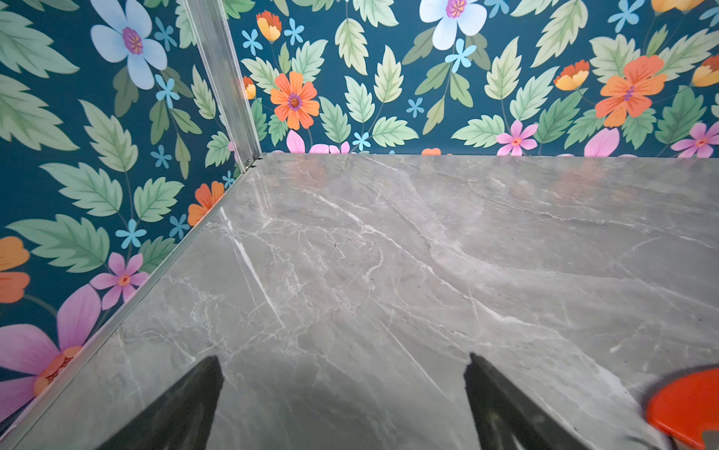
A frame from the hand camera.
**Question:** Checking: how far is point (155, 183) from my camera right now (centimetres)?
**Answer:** 33.4 centimetres

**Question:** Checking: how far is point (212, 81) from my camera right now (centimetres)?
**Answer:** 41.3 centimetres

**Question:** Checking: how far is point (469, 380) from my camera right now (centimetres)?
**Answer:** 9.4 centimetres

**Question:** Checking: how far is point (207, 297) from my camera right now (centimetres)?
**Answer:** 23.5 centimetres

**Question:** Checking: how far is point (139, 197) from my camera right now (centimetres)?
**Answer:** 31.4 centimetres

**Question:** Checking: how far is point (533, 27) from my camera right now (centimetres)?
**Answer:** 33.2 centimetres

